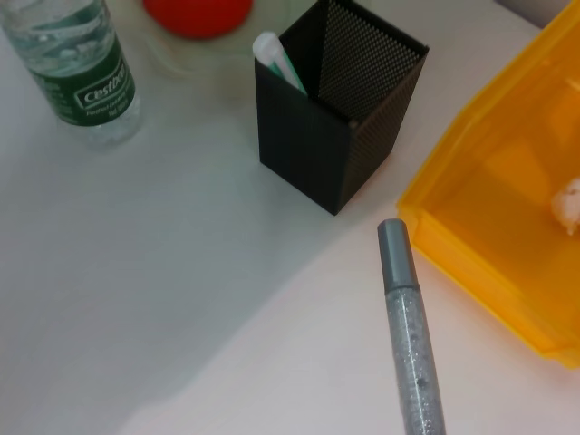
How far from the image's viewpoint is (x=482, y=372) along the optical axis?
1.134 feet

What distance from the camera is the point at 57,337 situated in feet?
1.141

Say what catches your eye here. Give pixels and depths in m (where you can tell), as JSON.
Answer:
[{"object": "trash can", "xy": [507, 209], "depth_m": 0.390}, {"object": "pen holder", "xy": [335, 150], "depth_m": 0.320}, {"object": "knife", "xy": [413, 354]}]

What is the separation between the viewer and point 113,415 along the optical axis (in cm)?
32.9

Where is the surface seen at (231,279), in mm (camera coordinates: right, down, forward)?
(-43, 41, 366)

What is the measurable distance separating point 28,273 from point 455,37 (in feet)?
1.216

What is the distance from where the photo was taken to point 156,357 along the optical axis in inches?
13.55

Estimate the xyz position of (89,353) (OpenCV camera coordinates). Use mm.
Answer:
(-128, 84, 344)

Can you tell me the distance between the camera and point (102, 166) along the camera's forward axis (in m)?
0.399

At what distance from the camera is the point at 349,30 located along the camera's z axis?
0.340 meters

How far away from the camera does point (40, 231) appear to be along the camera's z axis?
14.86 inches

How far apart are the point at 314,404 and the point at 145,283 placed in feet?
0.441

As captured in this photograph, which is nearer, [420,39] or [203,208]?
[203,208]

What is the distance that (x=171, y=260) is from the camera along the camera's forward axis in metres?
0.371

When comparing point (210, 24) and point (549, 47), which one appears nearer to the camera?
point (549, 47)

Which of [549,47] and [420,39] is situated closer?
[549,47]

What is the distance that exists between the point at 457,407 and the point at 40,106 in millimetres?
363

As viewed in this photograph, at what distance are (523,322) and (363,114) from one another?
175 millimetres
